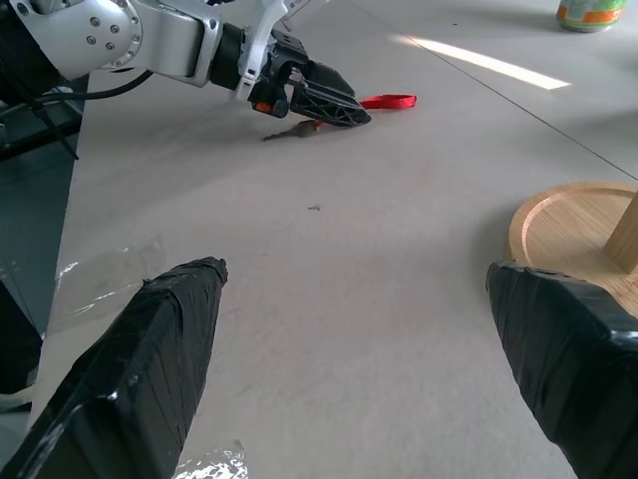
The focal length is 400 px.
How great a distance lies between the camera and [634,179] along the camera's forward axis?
0.269 metres

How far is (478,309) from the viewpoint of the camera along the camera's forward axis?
8.41 inches

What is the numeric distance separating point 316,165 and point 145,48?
0.151 metres

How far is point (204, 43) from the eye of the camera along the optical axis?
290mm

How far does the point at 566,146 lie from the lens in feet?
0.992

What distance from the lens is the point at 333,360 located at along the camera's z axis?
0.203 meters

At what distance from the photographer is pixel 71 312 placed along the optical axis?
24.5 centimetres

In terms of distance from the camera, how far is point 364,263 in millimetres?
244

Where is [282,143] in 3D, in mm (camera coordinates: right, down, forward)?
(-27, -84, 346)

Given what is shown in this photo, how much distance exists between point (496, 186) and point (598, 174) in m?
0.073

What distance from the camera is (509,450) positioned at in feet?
0.545

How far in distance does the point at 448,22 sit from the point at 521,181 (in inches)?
12.58

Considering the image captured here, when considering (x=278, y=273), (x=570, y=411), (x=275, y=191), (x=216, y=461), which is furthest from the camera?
(x=275, y=191)

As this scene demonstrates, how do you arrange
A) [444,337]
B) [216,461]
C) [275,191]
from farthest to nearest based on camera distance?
1. [275,191]
2. [444,337]
3. [216,461]

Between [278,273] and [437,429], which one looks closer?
[437,429]

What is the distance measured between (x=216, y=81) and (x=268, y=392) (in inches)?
9.67

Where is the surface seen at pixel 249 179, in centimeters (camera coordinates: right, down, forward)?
(-5.1, -4.8, 31.5)

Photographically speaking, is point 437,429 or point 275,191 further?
point 275,191

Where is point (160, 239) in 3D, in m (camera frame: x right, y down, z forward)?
(-0.108, 0.001, 0.278)

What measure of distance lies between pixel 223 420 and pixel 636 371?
173 mm

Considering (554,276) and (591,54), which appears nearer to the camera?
(554,276)

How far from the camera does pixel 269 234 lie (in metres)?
0.271

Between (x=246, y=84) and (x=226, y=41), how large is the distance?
3.4cm
